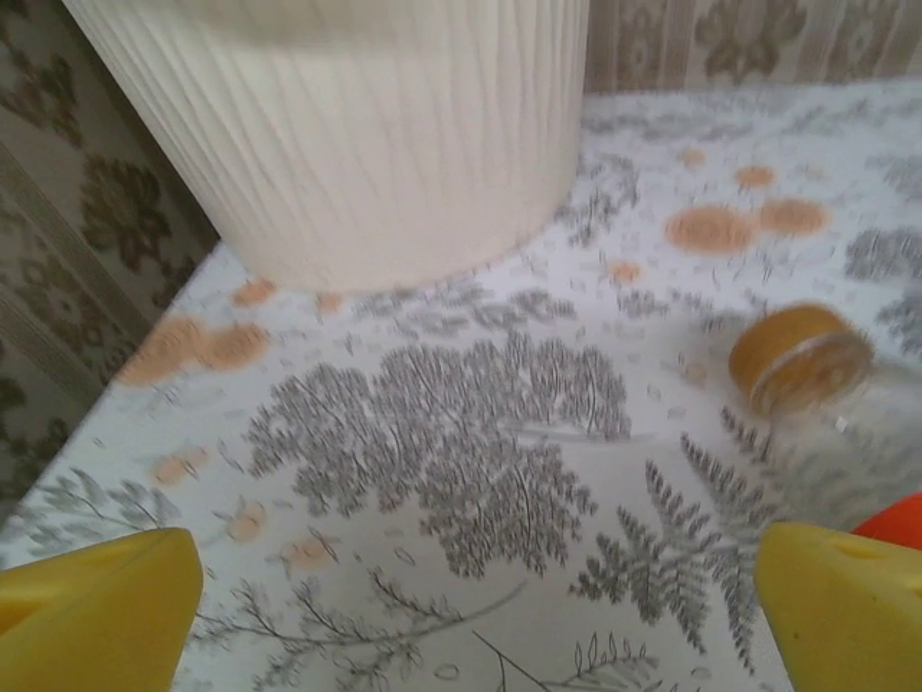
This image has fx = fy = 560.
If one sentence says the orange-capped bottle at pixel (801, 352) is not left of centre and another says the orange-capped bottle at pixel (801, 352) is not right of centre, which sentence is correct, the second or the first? The first
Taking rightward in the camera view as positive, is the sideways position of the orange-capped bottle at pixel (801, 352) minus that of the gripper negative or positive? Positive
